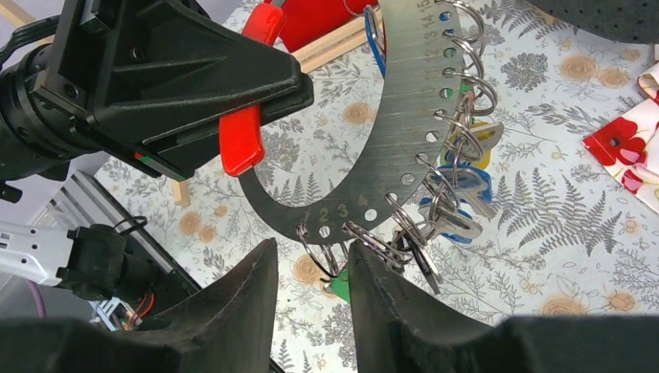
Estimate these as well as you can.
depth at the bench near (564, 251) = 451 mm
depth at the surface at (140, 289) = 569 mm
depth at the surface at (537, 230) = 469 mm
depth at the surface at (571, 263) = 444 mm
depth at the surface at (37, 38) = 194 mm
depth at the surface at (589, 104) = 509 mm
